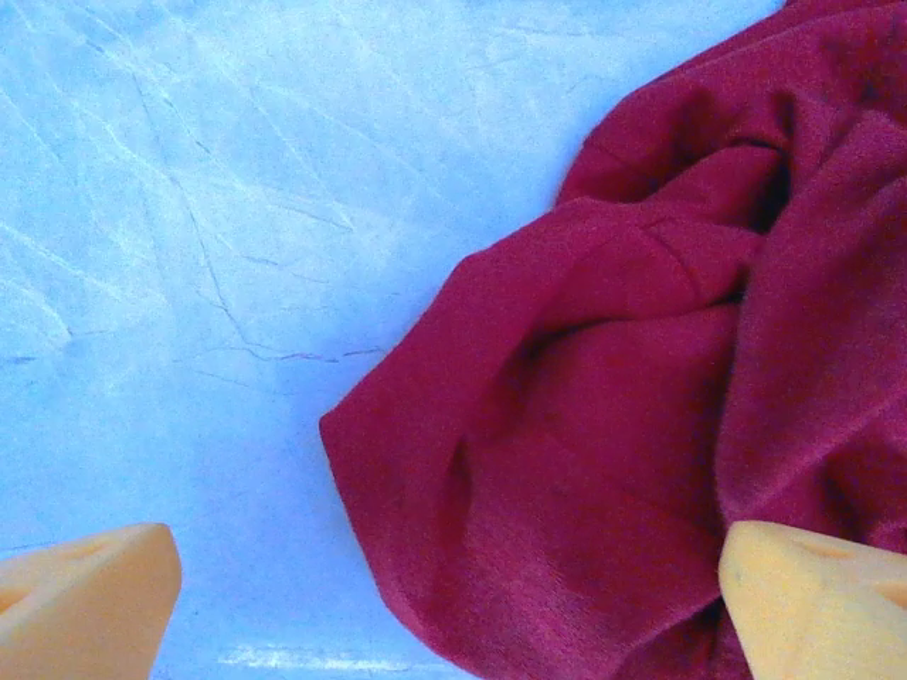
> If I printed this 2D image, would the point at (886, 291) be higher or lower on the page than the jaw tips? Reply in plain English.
The point at (886, 291) is higher in the 2D image.
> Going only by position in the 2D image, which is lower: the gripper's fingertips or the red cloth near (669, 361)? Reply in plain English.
In the 2D image, the gripper's fingertips appear lower than the red cloth near (669, 361).
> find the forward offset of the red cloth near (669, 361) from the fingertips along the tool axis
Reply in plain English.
In the gripper's forward direction, the gap from the tips to the red cloth near (669, 361) measures 43 millimetres.
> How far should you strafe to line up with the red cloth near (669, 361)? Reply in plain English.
The off-center distance of the red cloth near (669, 361) from the gripper centerline is 50 millimetres right.
